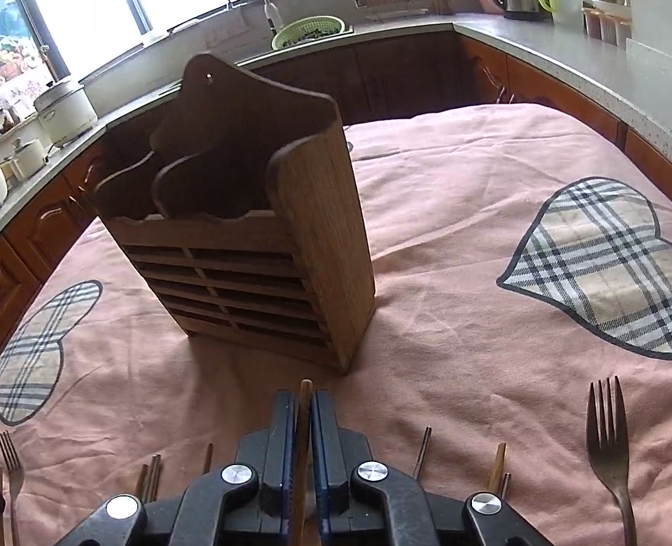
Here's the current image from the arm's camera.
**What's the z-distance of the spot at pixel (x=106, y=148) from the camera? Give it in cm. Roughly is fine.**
122cm

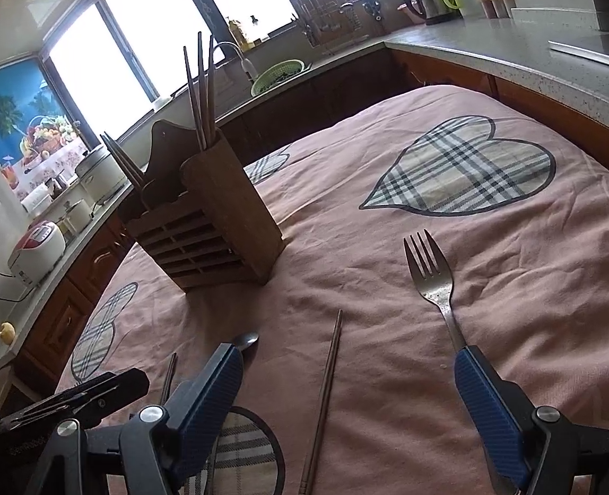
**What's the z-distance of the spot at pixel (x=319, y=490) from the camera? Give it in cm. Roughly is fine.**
14cm

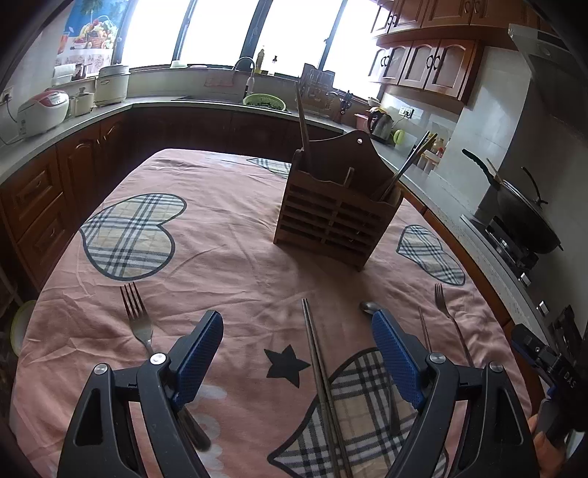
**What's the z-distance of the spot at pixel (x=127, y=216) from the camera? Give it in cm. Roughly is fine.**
32cm

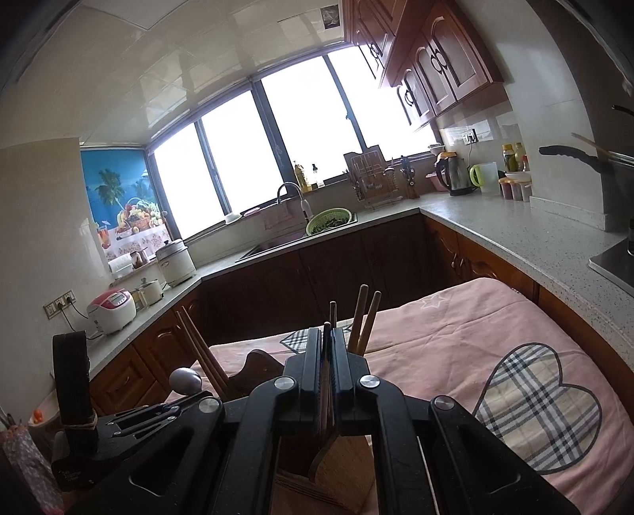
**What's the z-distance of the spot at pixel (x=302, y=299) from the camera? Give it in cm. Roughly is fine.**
137cm

